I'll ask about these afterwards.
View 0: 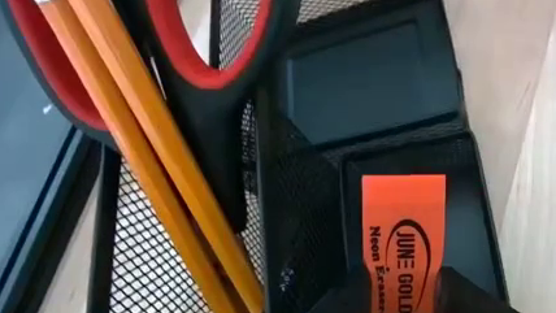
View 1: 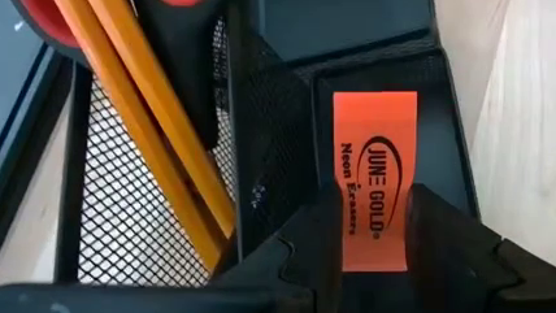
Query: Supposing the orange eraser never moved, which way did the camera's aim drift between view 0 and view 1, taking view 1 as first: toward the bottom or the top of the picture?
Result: the top
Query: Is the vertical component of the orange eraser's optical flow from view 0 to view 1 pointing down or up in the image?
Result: up
